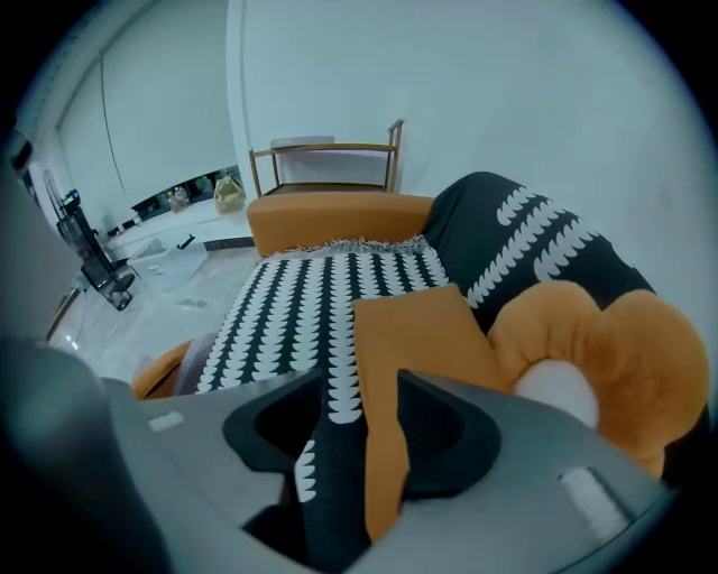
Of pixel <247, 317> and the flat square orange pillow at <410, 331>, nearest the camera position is the flat square orange pillow at <410, 331>.
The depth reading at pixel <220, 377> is 22.8 centimeters.
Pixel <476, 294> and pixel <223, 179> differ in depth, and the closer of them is pixel <476, 294>.
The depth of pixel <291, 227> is 43.5 centimeters.
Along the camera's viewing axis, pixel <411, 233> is 45.5 centimeters out.
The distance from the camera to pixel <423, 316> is 21.1 centimeters.
